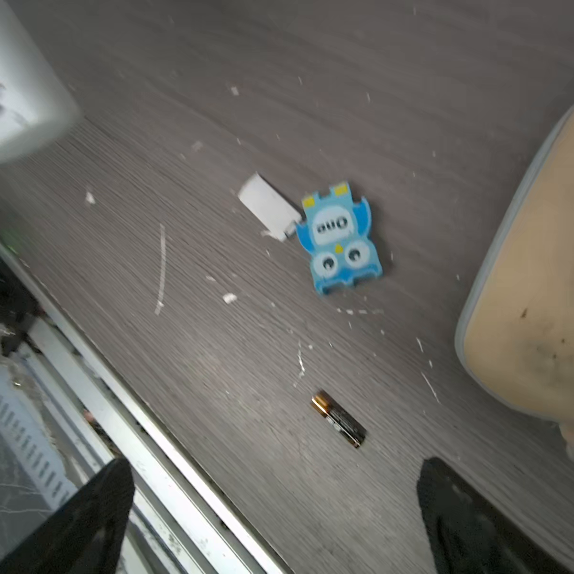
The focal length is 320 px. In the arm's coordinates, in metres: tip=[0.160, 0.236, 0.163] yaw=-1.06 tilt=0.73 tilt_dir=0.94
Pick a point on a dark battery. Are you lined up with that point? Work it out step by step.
Dark battery: at (328, 407)
Where the gripper would land if lowered vertically: (345, 401)
Error right in the image ≈ -0.011 m
Error up in the image ≈ -0.004 m
Image right, in the arm's axes = (cos(yaw), sin(yaw)) = (cos(-1.06), sin(-1.06)) = (0.489, -0.872)
Image up, in the arm's axes = (-sin(yaw), cos(yaw)) = (0.872, 0.489)
Move = error right × image right + error up × image up = -0.011 × (0.489, -0.872) + (-0.004) × (0.872, 0.489) = (-0.009, 0.008) m
Target = tip + move = (0.160, 0.236) + (-0.009, 0.008) = (0.151, 0.244) m
Distance to move = √((-0.009)² + 0.008²) = 0.012 m
Lined up (within 0.02 m)? 0.012 < 0.02, so yes
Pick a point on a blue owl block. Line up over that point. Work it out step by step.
Blue owl block: at (334, 230)
Where the gripper would land if lowered vertically: (345, 401)
Error right in the image ≈ 0.000 m
Error up in the image ≈ 0.113 m
Image right, in the arm's axes = (cos(yaw), sin(yaw)) = (cos(-1.06), sin(-1.06)) = (0.489, -0.872)
Image up, in the arm's axes = (-sin(yaw), cos(yaw)) = (0.872, 0.489)
Move = error right × image right + error up × image up = 0.000 × (0.489, -0.872) + 0.113 × (0.872, 0.489) = (0.099, 0.055) m
Target = tip + move = (0.160, 0.236) + (0.099, 0.055) = (0.259, 0.291) m
Distance to move = √(0.099² + 0.055²) = 0.113 m
Lined up to begin with (within 0.02 m)? 0.113 ≥ 0.02, so no
